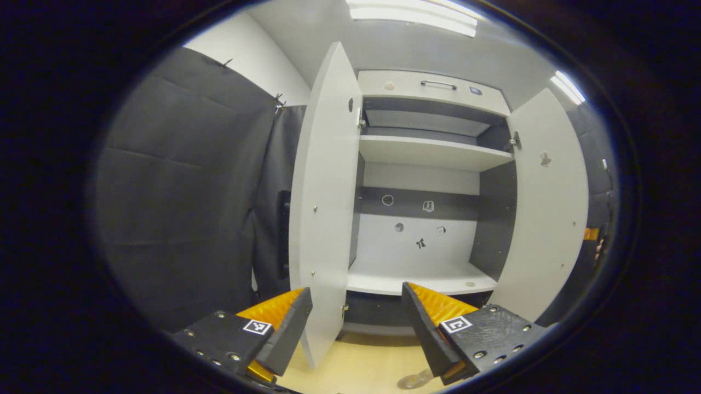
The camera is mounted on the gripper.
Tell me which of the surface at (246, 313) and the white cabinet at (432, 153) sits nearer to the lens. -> surface at (246, 313)
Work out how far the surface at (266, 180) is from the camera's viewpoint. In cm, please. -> 102.7
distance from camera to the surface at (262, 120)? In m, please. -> 1.008
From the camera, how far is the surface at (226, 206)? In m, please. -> 0.791
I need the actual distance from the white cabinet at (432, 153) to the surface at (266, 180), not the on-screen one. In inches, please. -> 37.9
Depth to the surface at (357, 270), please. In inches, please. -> 22.8
